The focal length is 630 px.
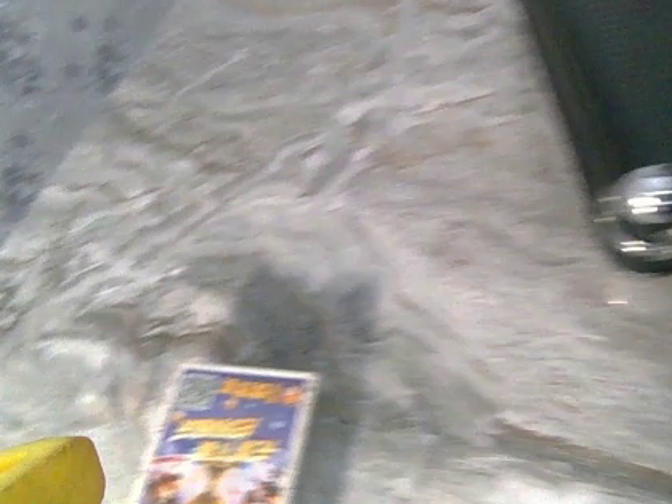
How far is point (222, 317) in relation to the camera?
0.299 meters

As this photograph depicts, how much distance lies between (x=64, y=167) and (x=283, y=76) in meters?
0.138

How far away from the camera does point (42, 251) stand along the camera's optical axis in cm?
34.9

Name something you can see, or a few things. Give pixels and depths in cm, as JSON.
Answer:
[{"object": "small blue card", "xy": [212, 490], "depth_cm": 23.6}]

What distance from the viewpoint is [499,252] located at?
11.11 inches

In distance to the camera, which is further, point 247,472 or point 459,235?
point 459,235

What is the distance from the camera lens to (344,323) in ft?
0.924

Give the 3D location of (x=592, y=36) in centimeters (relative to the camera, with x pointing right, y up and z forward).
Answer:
(10.9, 9.2, 25.4)

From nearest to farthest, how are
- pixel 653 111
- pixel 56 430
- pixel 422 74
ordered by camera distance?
pixel 653 111 → pixel 56 430 → pixel 422 74

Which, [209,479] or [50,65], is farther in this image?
[50,65]

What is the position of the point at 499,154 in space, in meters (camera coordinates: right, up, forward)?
(0.083, 0.049, 0.313)

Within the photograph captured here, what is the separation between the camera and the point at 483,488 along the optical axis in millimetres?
230

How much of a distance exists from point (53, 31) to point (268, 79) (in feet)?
0.502

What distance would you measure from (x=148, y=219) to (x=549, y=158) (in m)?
0.211

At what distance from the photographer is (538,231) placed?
0.283 meters

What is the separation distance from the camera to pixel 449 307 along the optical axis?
10.76 inches

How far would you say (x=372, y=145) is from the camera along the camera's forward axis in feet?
1.105

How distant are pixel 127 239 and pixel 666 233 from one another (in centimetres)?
25.8
